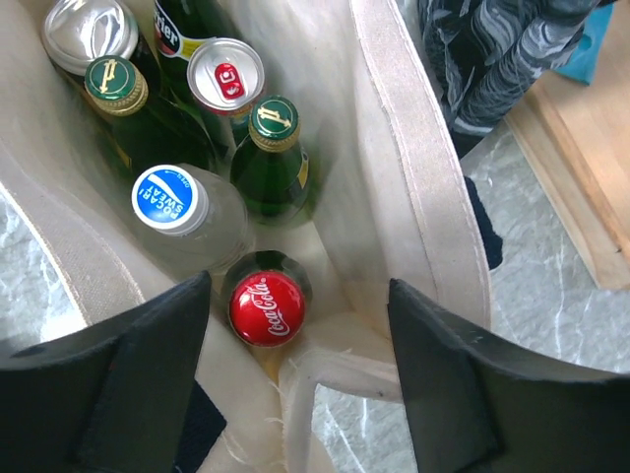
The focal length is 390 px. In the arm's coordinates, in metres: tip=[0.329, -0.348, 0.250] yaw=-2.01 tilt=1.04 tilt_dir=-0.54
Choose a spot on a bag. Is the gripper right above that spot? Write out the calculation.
Bag: pixel (392, 217)
Spot straight below the gripper: (298, 284)
Error right in the image: about 0.045 m
Error up in the image: about 0.032 m
Image right, in the arm's axes = (cos(yaw), sin(yaw)) = (cos(-2.01), sin(-2.01)) = (-0.425, -0.905)
Image up, in the arm's axes = (-sin(yaw), cos(yaw)) = (0.905, -0.425)
Move = error right * image right + error up * image up = 0.045 * (-0.425, -0.905) + 0.032 * (0.905, -0.425) = (0.010, -0.054) m
New position = tip + move = (0.329, -0.348) + (0.010, -0.054) = (0.339, -0.402) m
Length of the move = sqrt(0.010^2 + (-0.054)^2) = 0.055 m
Lined up (within 0.02 m)? 0.055 >= 0.02, so no
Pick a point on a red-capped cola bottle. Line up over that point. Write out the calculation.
Red-capped cola bottle: pixel (268, 291)
Spot straight below the gripper: (298, 284)
Error right in the image: about -0.012 m
Error up in the image: about -0.002 m
Image right, in the arm's axes = (cos(yaw), sin(yaw)) = (cos(-2.01), sin(-2.01)) = (-0.425, -0.905)
Image up, in the arm's axes = (-sin(yaw), cos(yaw)) = (0.905, -0.425)
Move = error right * image right + error up * image up = -0.012 * (-0.425, -0.905) + (-0.002) * (0.905, -0.425) = (0.003, 0.012) m
New position = tip + move = (0.329, -0.348) + (0.003, 0.012) = (0.332, -0.336) m
Length of the move = sqrt(0.003^2 + 0.012^2) = 0.012 m
Lined up already (within 0.02 m)? 0.012 < 0.02, so yes
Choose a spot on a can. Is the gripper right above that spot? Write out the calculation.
Can: pixel (226, 71)
Spot straight below the gripper: (298, 284)
Error right in the image: about -0.039 m
Error up in the image: about 0.145 m
Image right, in the arm's axes = (cos(yaw), sin(yaw)) = (cos(-2.01), sin(-2.01)) = (-0.425, -0.905)
Image up, in the arm's axes = (-sin(yaw), cos(yaw)) = (0.905, -0.425)
Move = error right * image right + error up * image up = -0.039 * (-0.425, -0.905) + 0.145 * (0.905, -0.425) = (0.148, -0.026) m
New position = tip + move = (0.329, -0.348) + (0.148, -0.026) = (0.477, -0.374) m
Length of the move = sqrt(0.148^2 + (-0.026)^2) = 0.150 m
Lined up (within 0.02 m)? 0.150 >= 0.02, so no
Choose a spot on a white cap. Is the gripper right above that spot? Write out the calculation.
White cap: pixel (169, 199)
Spot straight below the gripper: (298, 284)
Error right in the image: about -0.055 m
Error up in the image: about 0.038 m
Image right, in the arm's axes = (cos(yaw), sin(yaw)) = (cos(-2.01), sin(-2.01)) = (-0.425, -0.905)
Image up, in the arm's axes = (-sin(yaw), cos(yaw)) = (0.905, -0.425)
Move = error right * image right + error up * image up = -0.055 * (-0.425, -0.905) + 0.038 * (0.905, -0.425) = (0.058, 0.034) m
New position = tip + move = (0.329, -0.348) + (0.058, 0.034) = (0.387, -0.314) m
Length of the move = sqrt(0.058^2 + 0.034^2) = 0.067 m
Lined up (within 0.02 m)? 0.067 >= 0.02, so no
